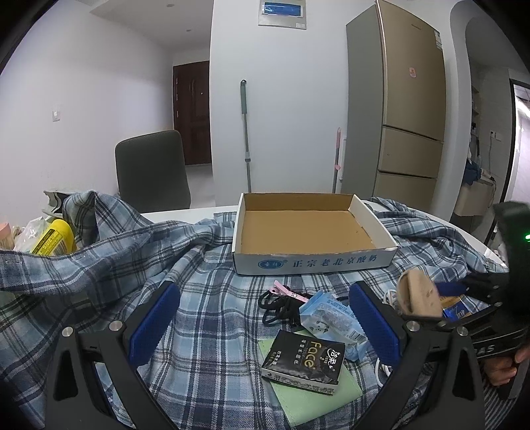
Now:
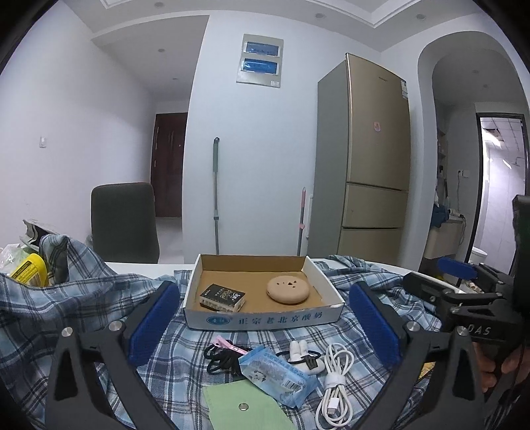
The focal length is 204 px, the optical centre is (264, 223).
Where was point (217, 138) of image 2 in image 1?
[244, 80]
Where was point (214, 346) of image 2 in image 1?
[269, 293]
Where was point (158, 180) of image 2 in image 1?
[182, 129]
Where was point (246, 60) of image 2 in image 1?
[266, 4]
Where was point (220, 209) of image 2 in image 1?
[251, 150]
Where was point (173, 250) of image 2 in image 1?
[204, 196]
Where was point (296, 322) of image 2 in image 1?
[351, 264]
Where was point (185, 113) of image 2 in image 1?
[205, 61]
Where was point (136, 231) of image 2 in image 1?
[166, 180]
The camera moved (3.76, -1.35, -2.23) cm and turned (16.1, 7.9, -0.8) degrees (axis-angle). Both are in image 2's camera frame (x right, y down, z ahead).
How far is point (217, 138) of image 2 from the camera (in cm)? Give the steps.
Match in image 1: (244, 80)
Lens distortion: too large to triangulate
Depth by eye: about 129.2 cm
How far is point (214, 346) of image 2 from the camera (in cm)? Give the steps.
Match in image 1: (269, 293)
Lens distortion: too large to triangulate
Depth by eye: about 21.6 cm
